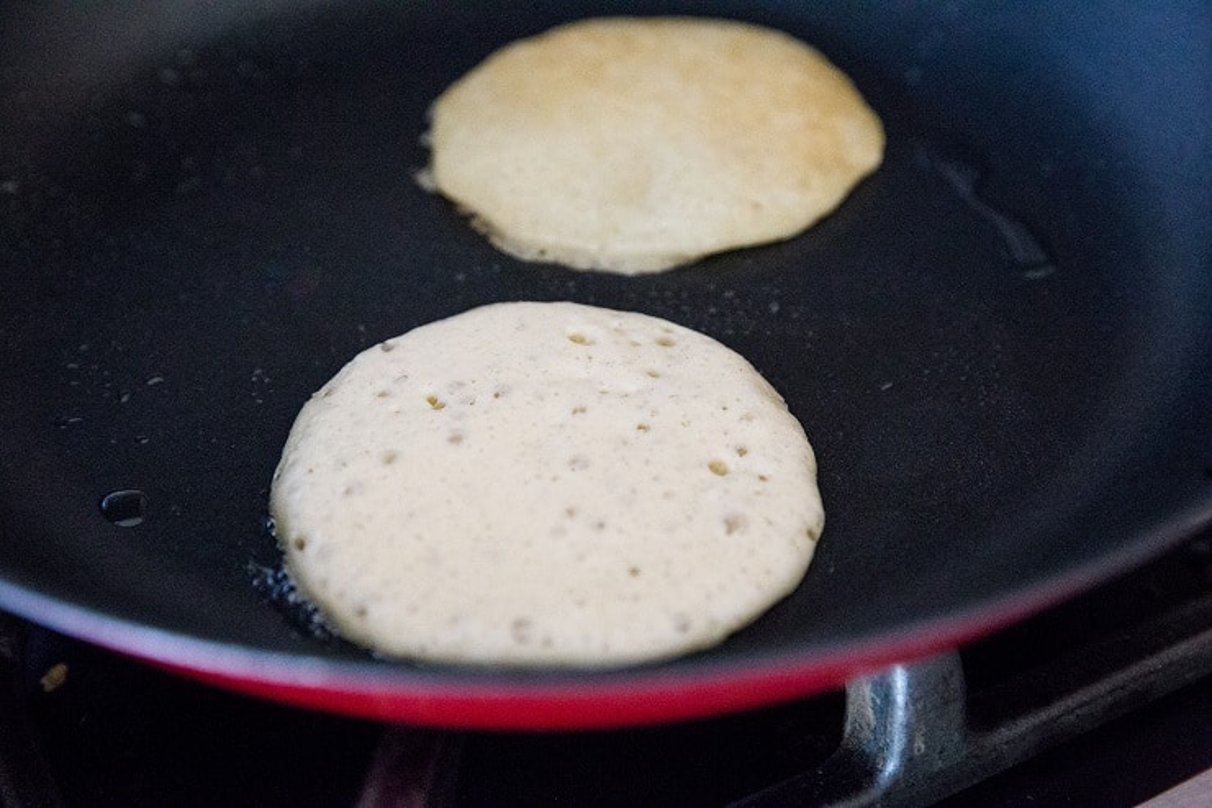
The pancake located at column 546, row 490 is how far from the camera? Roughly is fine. 388 millimeters
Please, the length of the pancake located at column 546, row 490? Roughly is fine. 103 millimeters
